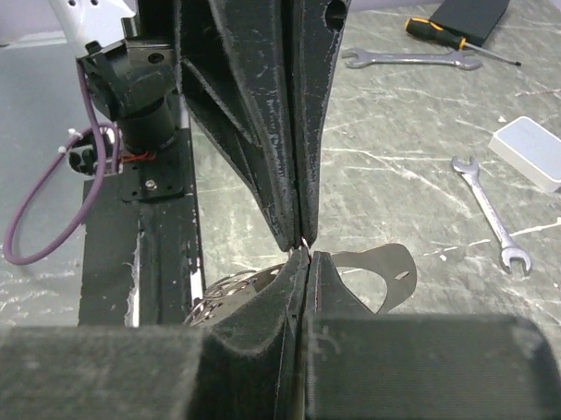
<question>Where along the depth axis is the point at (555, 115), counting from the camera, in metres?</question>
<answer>0.543 m.</answer>
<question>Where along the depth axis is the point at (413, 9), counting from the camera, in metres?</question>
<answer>0.721 m.</answer>
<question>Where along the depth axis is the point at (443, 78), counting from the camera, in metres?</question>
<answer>0.603 m.</answer>
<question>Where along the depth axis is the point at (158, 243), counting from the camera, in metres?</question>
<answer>0.457 m.</answer>
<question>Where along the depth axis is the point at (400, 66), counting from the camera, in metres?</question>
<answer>0.623 m.</answer>
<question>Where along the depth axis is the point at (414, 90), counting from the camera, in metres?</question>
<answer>0.590 m.</answer>
